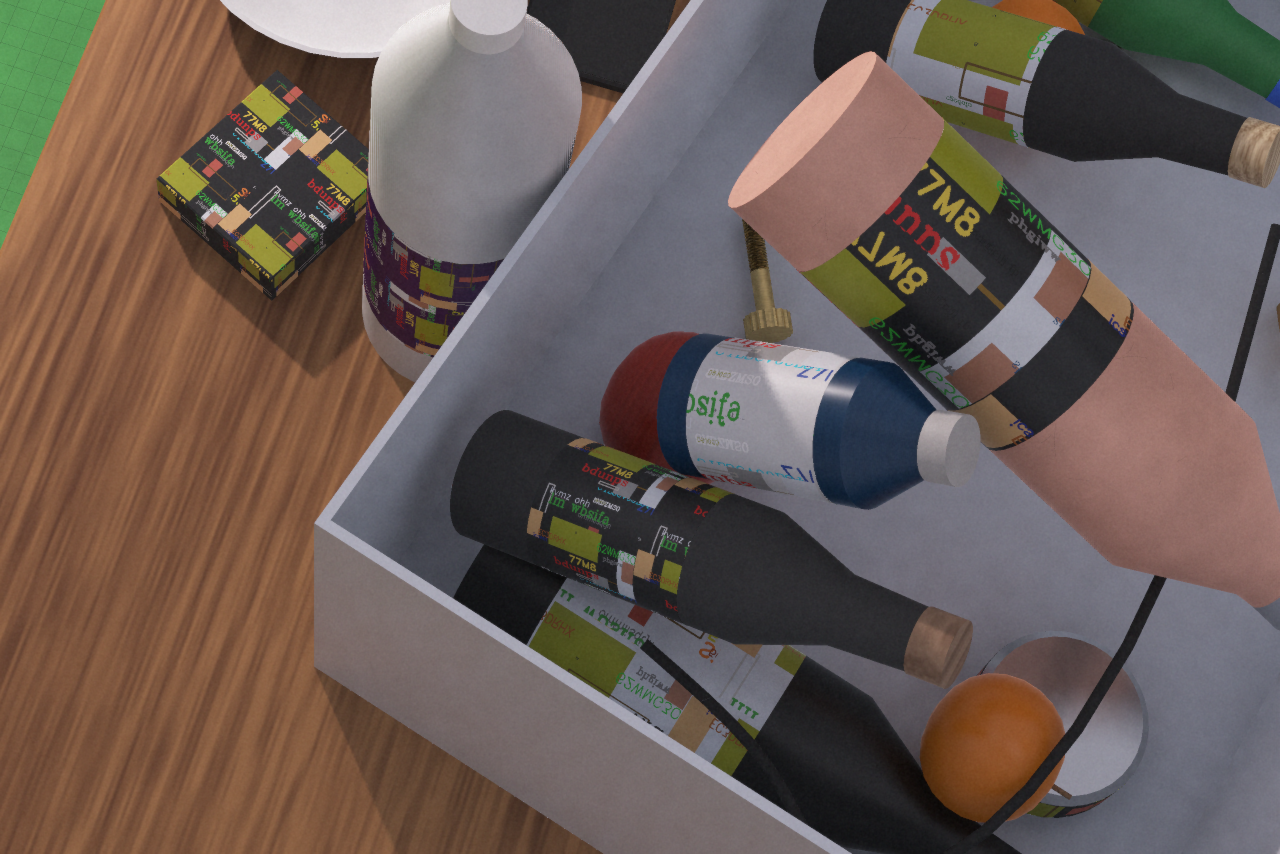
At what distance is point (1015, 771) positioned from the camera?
45.83 inches

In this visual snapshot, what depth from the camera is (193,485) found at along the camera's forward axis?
1.27m

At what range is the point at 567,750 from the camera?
111.3cm

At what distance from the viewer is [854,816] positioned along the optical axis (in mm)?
1185

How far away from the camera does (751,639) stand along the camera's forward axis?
1109 millimetres

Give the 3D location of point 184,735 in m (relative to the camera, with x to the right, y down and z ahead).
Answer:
(-0.212, 0.144, 1.228)

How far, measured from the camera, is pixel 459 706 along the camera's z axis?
1154 mm

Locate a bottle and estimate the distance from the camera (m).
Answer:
(685, 549), 1.103 m

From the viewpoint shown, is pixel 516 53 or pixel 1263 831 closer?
pixel 516 53

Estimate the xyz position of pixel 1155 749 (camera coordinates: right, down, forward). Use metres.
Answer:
(0.250, 0.156, 1.277)

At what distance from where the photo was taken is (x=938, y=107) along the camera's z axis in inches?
51.09

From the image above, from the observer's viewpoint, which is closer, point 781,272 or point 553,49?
point 553,49

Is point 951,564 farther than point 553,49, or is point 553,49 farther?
point 951,564

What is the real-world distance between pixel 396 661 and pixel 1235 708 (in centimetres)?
42.3

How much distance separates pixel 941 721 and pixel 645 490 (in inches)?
7.07

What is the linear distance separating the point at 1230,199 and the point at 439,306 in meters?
0.45

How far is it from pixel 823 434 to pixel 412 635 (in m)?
0.19

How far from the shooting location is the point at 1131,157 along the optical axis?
127.2 centimetres
